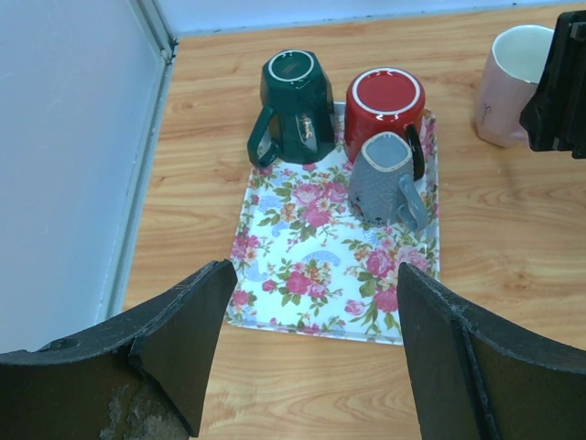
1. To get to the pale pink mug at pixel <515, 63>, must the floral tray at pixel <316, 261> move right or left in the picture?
right
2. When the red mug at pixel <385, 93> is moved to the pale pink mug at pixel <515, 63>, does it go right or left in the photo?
right
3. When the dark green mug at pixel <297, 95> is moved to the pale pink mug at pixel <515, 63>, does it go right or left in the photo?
right
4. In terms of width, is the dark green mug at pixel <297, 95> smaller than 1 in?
no
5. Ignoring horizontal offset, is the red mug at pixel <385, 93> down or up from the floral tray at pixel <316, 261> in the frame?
up
